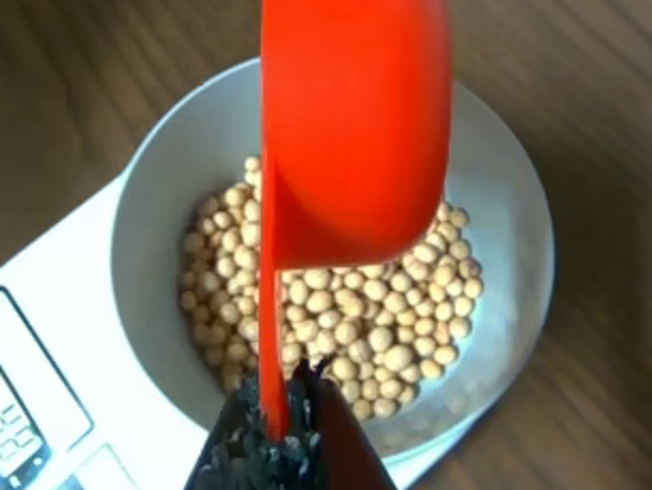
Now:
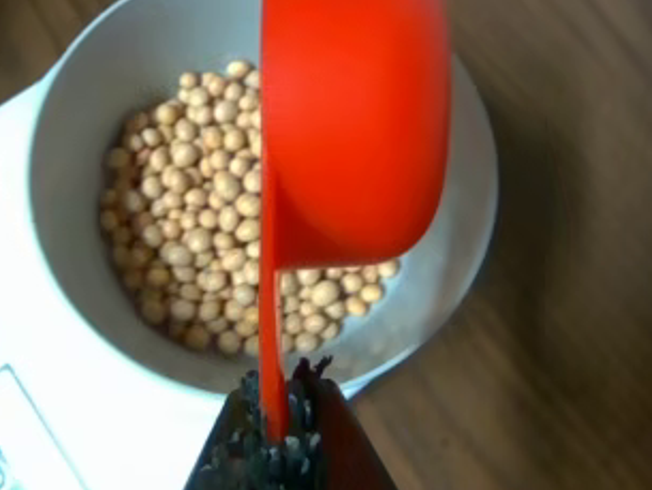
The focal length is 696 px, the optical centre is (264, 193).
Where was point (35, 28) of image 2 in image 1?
[115, 126]
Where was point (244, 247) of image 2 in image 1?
[316, 318]
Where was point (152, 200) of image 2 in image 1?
[227, 279]
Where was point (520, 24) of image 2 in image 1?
[580, 71]
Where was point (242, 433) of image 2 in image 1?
on the gripper
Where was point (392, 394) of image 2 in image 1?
[482, 456]
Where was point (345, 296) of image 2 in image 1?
[418, 359]
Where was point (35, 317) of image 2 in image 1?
[129, 396]
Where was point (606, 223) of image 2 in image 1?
out of view
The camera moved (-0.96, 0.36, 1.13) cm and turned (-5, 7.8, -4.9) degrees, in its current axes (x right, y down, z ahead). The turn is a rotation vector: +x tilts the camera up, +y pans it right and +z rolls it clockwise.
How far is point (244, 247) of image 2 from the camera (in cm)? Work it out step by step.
Same point in image 1: (316, 318)
Lens distortion: small
With the camera's turn undone = (316, 318) rotated by (5, -7.8, 4.9) degrees = (213, 256)
Disparity in x = 213 - 244 = -31 px
Pixels from centre = 213 - 264 = -51 px
Depth = (focal length * move right - pixels from centre * move ahead) / disparity = (696 * (-0.96) - (-51) * 1.13) / (-31) = (-668.16 - (-57.63)) / (-31) = -610.53 / (-31) = 19.7 cm
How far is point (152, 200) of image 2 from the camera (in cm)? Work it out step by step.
Same point in image 1: (227, 279)
Lens distortion: small
With the camera's turn undone = (227, 279) rotated by (5, -7.8, 4.9) degrees = (127, 211)
Disparity in x = 127 - 152 = -25 px
Pixels from centre = 127 - 264 = -137 px
Depth = (focal length * move right - pixels from centre * move ahead) / disparity = (696 * (-0.96) - (-137) * 1.13) / (-25) = (-668.16 - (-154.81)) / (-25) = -513.35 / (-25) = 20.5 cm
